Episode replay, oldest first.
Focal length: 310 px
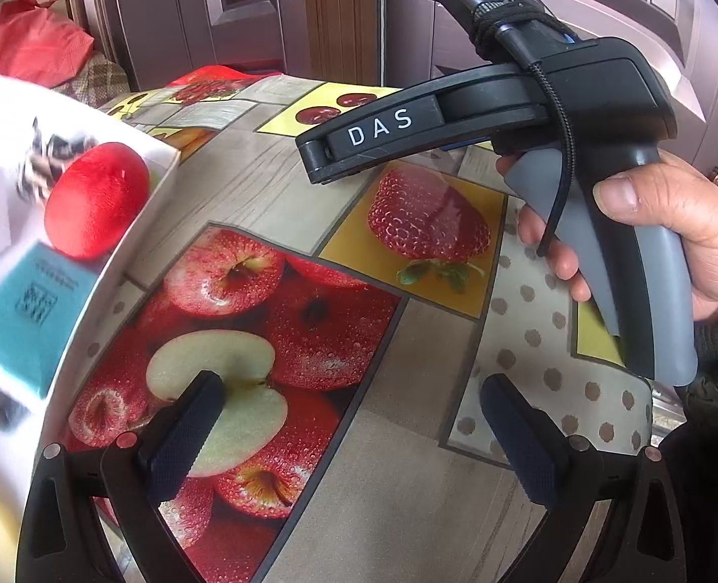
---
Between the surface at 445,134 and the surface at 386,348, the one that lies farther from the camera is the surface at 386,348.
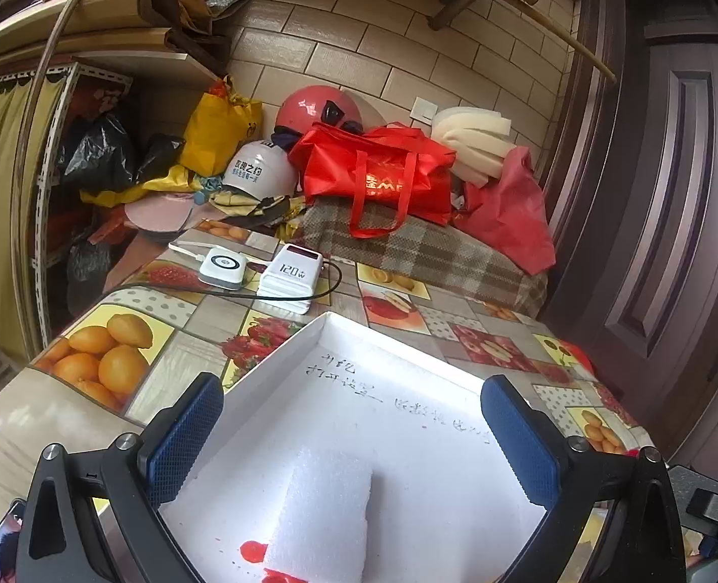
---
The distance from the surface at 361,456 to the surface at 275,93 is 1063 millimetres.
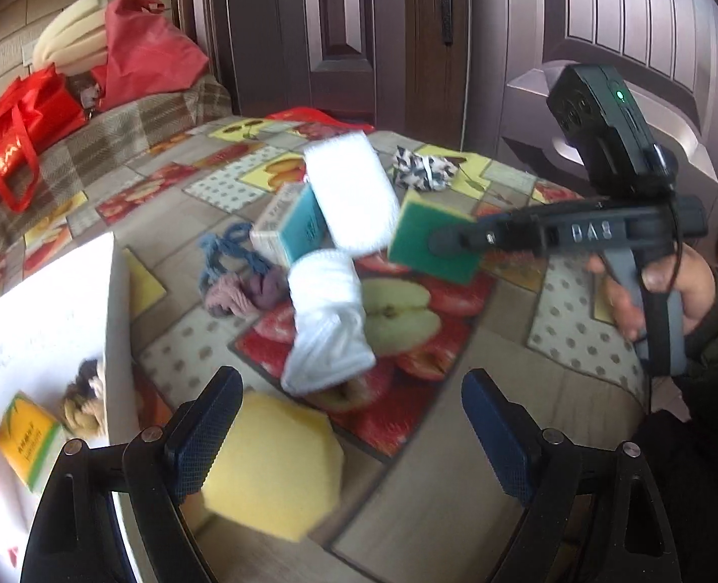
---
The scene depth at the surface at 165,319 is 196 millimetres.
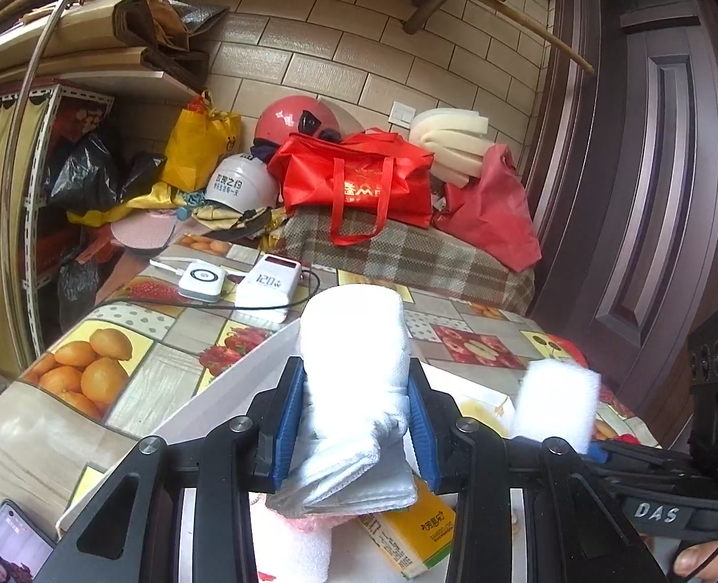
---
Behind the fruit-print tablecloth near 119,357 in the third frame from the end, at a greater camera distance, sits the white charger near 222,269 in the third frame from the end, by 186 millimetres.
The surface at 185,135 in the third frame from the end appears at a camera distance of 672 millimetres.
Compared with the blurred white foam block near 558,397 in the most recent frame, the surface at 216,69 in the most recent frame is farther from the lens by 656 millimetres.
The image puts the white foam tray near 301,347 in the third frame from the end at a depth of 283 millimetres.
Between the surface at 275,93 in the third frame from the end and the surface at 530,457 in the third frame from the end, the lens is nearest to the surface at 530,457 in the third frame from the end.
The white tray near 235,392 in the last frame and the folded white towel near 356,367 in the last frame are 164 millimetres apart.
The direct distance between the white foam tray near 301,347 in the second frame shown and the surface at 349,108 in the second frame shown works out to 740 millimetres.
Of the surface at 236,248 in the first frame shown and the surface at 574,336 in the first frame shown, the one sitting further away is the surface at 236,248 in the first frame shown.
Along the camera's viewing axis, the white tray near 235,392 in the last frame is 222 millimetres out.
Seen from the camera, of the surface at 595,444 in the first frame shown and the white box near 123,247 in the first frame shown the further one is the white box near 123,247 in the first frame shown.
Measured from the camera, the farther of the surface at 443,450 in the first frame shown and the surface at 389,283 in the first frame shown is the surface at 389,283 in the first frame shown.
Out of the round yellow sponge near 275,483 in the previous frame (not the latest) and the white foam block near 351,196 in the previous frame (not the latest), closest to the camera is the round yellow sponge.
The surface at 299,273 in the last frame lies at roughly 472 millimetres from the camera.
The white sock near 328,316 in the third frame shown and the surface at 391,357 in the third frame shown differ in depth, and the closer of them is the white sock near 328,316 in the third frame shown.
